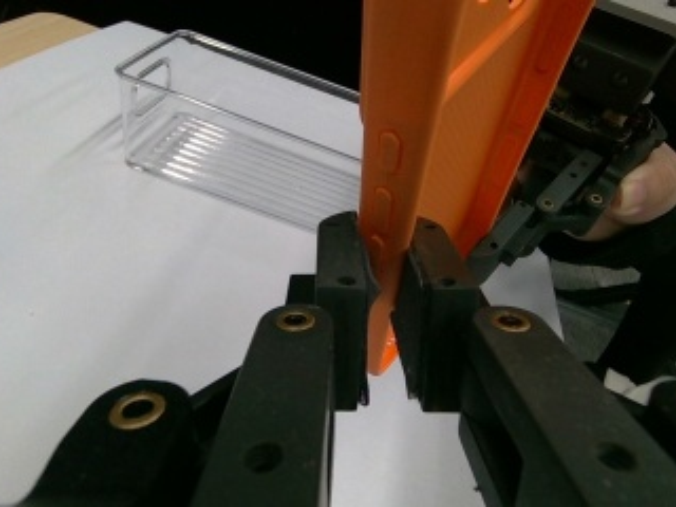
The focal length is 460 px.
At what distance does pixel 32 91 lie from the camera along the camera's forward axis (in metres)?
0.38

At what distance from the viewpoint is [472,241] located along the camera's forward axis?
0.18 metres

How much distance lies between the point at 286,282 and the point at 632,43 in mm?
227

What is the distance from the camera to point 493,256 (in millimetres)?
181

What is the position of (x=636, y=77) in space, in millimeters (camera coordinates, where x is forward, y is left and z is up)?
(189, -126, 74)

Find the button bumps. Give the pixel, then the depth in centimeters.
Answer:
(385, 199), 8.5 centimeters

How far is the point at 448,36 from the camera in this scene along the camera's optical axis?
0.199 feet

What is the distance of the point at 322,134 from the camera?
0.46 m

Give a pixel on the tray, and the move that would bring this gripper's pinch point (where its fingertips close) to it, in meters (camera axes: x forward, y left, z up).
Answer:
(218, 136), offset (0.294, 0.117, 0.105)

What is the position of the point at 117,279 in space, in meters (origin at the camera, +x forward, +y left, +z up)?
(0.277, 0.132, -0.016)

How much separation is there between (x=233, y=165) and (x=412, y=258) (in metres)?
0.32

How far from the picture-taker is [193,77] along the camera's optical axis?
0.47 metres

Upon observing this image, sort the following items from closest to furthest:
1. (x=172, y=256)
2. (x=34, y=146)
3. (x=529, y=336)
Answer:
(x=529, y=336), (x=172, y=256), (x=34, y=146)

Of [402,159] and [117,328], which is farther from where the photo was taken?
[117,328]

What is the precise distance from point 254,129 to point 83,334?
0.815 feet

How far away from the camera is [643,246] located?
0.931 feet

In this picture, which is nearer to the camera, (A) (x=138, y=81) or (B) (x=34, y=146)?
(A) (x=138, y=81)

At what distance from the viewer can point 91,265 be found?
27.9 cm

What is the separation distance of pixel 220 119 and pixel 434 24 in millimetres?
394
